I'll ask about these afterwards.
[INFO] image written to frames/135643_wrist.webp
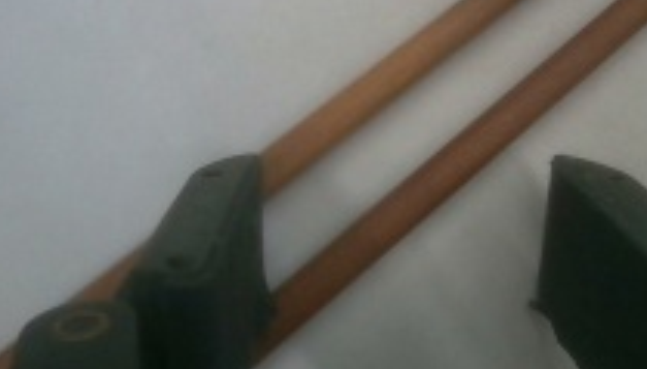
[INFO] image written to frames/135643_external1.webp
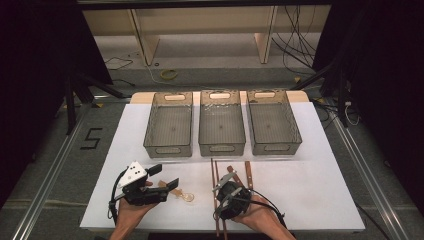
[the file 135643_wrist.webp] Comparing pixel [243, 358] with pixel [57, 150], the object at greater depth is pixel [57, 150].
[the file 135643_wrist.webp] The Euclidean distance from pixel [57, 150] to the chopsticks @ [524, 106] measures 8.0 centimeters.
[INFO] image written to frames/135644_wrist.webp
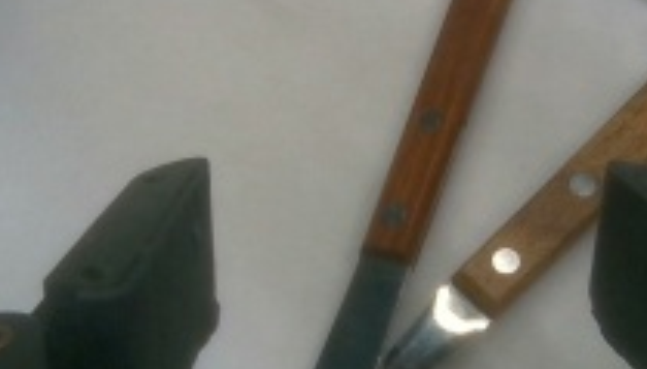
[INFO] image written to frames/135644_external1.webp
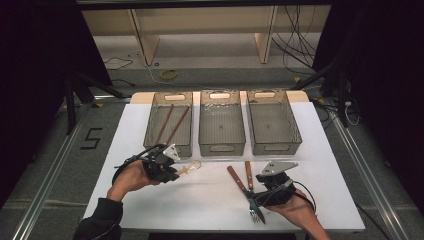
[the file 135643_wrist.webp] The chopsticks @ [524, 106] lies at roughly 11.2 centimeters from the camera.
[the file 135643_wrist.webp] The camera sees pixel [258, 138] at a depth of 11.5 centimeters.
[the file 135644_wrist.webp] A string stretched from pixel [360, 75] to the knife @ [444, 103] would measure 3.0 centimeters.
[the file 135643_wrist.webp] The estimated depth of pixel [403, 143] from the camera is 11.3 centimeters.
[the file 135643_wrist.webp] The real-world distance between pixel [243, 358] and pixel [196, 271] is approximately 1.6 centimeters.
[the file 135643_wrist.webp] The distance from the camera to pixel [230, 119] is 11.5 centimeters.
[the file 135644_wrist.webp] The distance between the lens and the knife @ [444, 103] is 16.8 centimeters.
